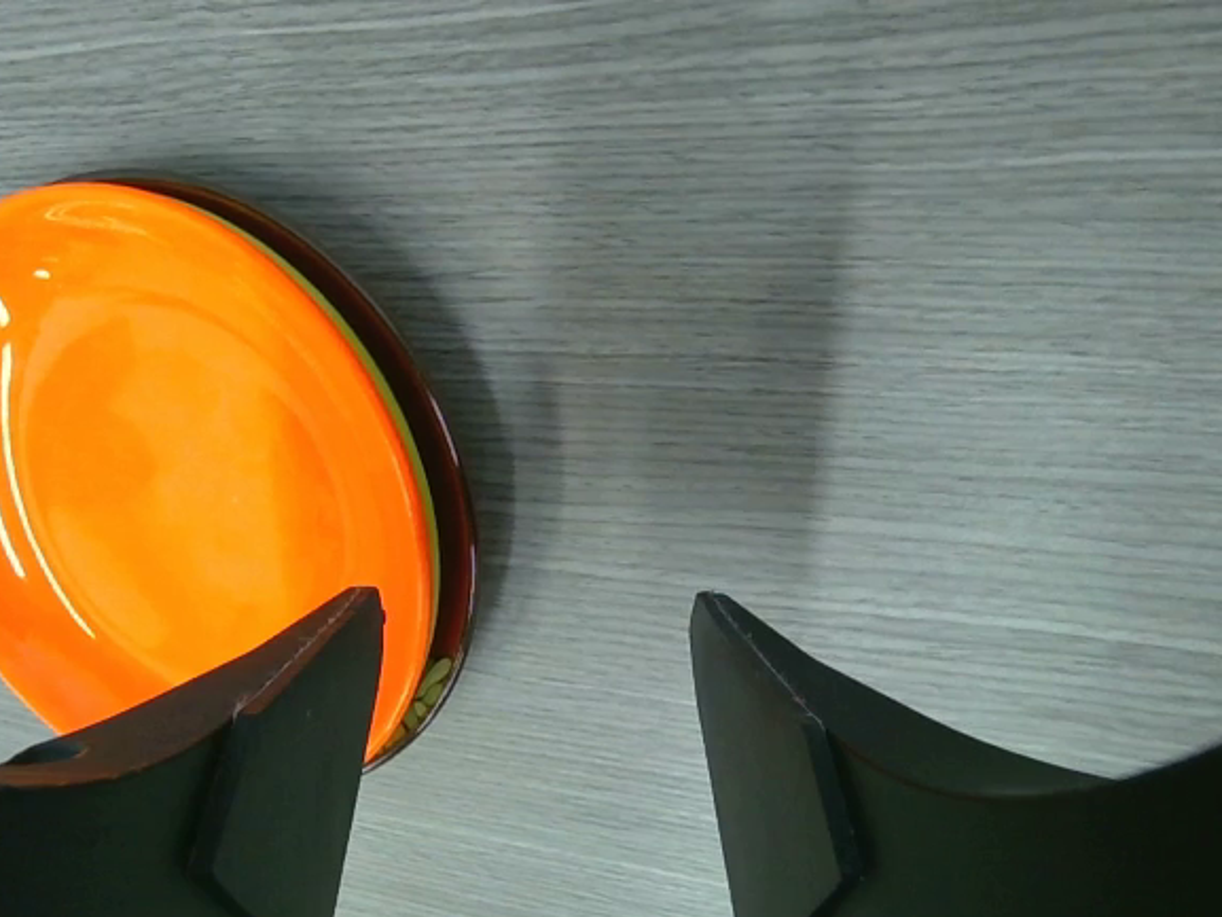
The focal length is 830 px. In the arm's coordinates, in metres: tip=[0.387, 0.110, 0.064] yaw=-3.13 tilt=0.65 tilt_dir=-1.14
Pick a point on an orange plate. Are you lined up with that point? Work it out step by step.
Orange plate: at (151, 450)
Where the gripper would land if lowered straight down: (594, 532)
Error right in the picture ≈ -0.109 m
Error up in the picture ≈ 0.014 m
Picture right, in the arm's axes = (cos(yaw), sin(yaw)) = (cos(-3.13), sin(-3.13)) = (-1.000, -0.012)
Picture up, in the arm's axes = (-sin(yaw), cos(yaw)) = (0.012, -1.000)
Move = error right * picture right + error up * picture up = -0.109 * (-1.000, -0.012) + 0.014 * (0.012, -1.000) = (0.109, -0.013) m
Goal = tip + move = (0.387, 0.110) + (0.109, -0.013) = (0.496, 0.097) m
Distance to move = sqrt(0.109^2 + (-0.013)^2) = 0.110 m
Lined up (within 0.02 m)? 0.110 >= 0.02, so no
